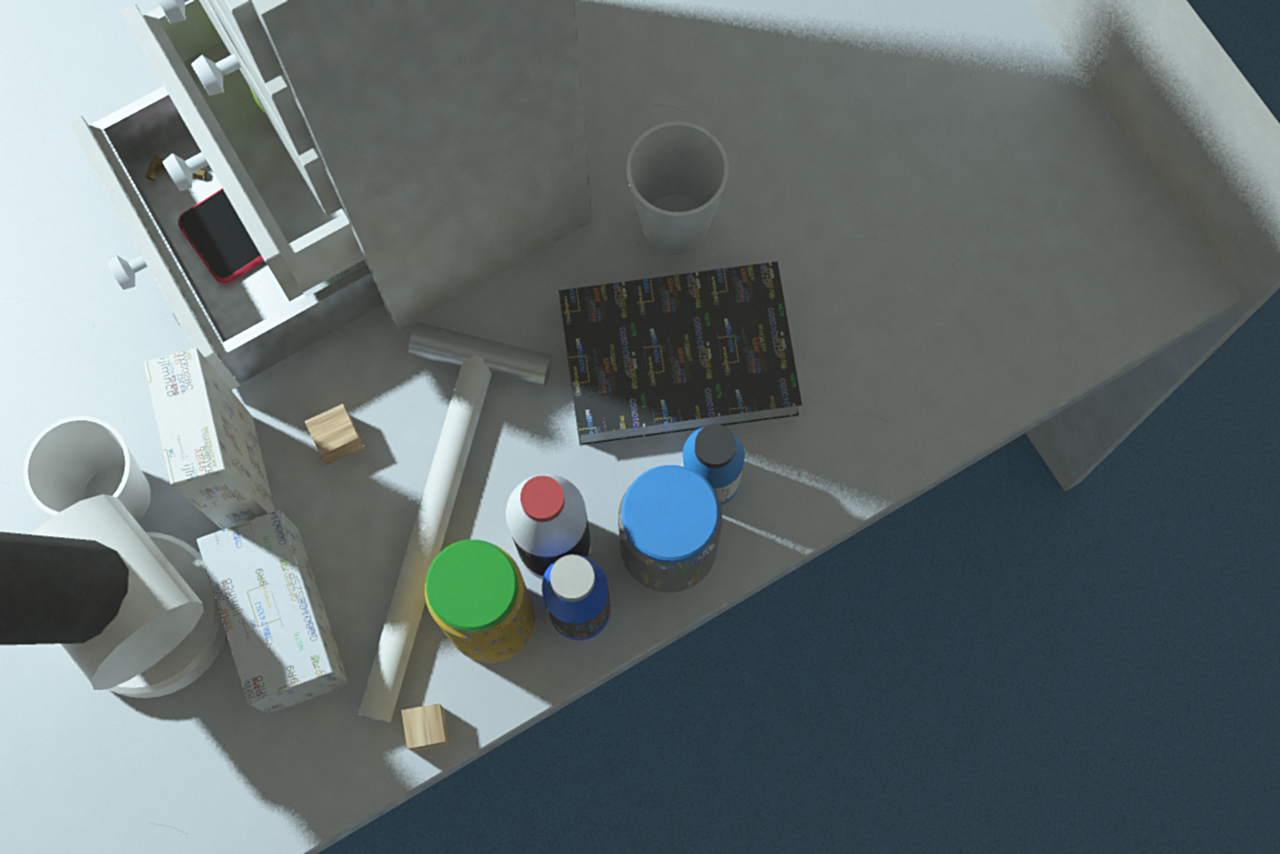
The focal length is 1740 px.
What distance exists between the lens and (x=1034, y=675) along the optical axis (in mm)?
1956

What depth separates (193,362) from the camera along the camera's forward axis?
1.20 m

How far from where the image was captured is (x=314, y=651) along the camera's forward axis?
125.1 cm

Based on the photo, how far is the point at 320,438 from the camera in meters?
1.34

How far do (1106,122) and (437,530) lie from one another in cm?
64.2

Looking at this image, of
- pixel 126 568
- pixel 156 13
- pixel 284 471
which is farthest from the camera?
pixel 284 471

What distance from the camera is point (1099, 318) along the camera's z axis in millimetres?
1391

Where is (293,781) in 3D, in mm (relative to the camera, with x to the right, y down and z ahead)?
(-258, 264, 1298)

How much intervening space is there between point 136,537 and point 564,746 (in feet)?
2.71

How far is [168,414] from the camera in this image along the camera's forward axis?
119.1 centimetres

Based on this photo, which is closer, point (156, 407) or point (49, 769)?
point (156, 407)

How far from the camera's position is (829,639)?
196.8cm

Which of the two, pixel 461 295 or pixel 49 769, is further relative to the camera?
pixel 461 295

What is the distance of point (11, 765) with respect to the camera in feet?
4.27

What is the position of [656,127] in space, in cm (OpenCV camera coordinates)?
(1.2, -22.7, 131.7)

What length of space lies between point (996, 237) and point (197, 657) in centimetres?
70.7

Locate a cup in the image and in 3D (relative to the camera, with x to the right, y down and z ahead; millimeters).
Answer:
[83, 467], at (-428, 31, 1338)

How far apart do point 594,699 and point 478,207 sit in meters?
0.83
